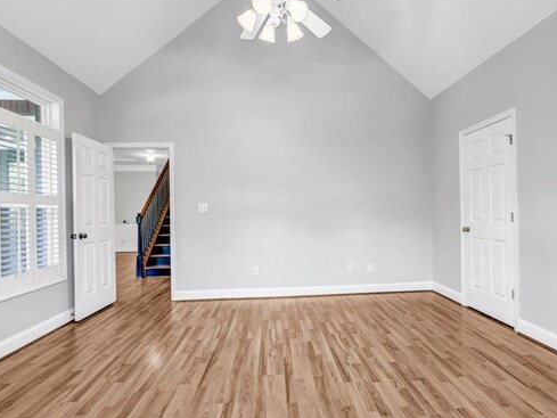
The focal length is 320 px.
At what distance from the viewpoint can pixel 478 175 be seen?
361cm

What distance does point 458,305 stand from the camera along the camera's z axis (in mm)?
3825

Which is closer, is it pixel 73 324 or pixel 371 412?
pixel 371 412

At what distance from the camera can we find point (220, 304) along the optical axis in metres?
4.24

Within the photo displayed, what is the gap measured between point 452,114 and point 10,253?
16.6 ft

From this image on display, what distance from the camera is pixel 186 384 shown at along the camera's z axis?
7.31ft

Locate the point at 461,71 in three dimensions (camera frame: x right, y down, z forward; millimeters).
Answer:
(2259, -1689, 3785)

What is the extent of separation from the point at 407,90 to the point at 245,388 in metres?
4.44

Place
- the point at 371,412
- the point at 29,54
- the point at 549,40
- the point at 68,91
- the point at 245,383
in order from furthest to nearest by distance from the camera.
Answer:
the point at 68,91 → the point at 29,54 → the point at 549,40 → the point at 245,383 → the point at 371,412

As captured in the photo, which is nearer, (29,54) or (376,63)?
(29,54)

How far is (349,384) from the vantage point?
2107 millimetres

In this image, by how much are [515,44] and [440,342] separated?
117 inches

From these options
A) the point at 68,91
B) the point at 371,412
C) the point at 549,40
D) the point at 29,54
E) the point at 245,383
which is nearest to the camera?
the point at 371,412

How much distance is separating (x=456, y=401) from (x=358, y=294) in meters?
2.63

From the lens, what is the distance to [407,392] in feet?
6.47

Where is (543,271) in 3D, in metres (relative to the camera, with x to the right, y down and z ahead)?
(2.38, 0.56, 2.66)

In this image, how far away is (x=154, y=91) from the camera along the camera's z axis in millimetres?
4555

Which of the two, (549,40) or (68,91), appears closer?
(549,40)

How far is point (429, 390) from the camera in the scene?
1.99 metres

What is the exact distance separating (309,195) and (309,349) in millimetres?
2318

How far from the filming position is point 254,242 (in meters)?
4.52

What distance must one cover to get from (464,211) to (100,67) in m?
4.87

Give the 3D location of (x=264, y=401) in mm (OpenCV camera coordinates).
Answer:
(-77, 1194, 1967)
